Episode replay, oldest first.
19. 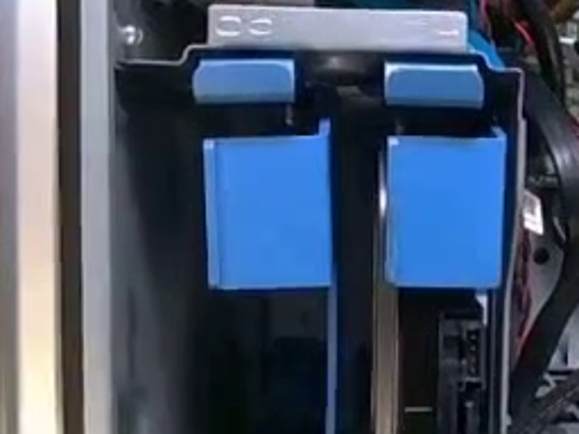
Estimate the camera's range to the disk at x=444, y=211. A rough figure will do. 15 cm.
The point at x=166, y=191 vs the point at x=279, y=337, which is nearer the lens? The point at x=166, y=191.
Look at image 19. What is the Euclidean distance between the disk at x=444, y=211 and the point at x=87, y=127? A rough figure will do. 6 cm.
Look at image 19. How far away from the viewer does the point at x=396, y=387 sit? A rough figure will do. 16 cm.
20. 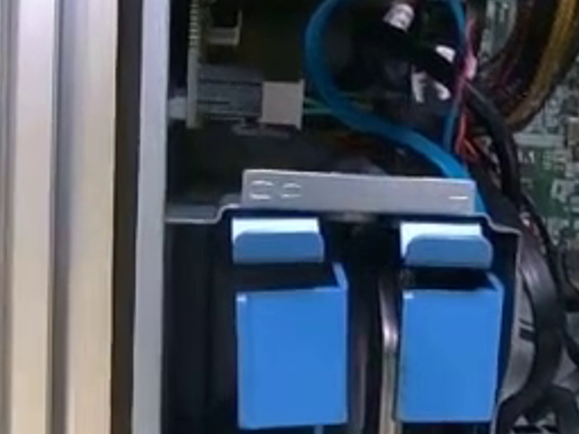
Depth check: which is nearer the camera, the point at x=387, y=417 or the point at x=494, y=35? The point at x=387, y=417.
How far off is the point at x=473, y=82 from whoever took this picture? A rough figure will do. 22 cm.
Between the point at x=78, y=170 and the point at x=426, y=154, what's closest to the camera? The point at x=426, y=154.
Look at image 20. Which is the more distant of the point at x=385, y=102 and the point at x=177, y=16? The point at x=385, y=102.
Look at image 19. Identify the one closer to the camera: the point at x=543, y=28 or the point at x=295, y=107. The point at x=295, y=107.
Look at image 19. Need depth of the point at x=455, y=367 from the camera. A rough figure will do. 16 cm.
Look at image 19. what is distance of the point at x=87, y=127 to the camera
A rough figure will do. 14 cm.
